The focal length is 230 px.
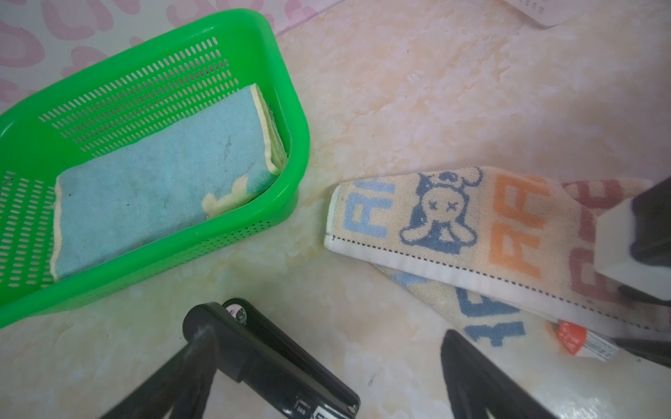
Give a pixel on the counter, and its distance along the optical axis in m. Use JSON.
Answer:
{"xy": [435, 90], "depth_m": 0.297}

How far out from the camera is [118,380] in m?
0.237

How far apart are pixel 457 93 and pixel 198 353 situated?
34.4 centimetres

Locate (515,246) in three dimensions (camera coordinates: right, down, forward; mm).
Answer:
(152, 28, 189)

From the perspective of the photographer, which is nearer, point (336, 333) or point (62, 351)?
point (336, 333)

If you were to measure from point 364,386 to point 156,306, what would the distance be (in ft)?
0.763

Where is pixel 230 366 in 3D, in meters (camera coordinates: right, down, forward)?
(-0.069, 0.106, 0.169)

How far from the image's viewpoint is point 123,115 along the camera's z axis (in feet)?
1.059

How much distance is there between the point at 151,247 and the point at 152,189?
4.58 inches

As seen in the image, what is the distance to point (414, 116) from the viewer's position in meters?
0.289

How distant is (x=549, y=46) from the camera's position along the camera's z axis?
0.289 m

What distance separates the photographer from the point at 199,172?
25.1cm

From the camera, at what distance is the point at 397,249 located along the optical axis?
0.211m

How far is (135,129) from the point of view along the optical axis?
33.8 centimetres

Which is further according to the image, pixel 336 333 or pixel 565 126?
pixel 565 126

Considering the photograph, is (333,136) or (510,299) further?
(333,136)

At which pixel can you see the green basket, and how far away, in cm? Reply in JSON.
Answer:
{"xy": [291, 108], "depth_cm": 19.7}

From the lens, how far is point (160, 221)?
0.808ft
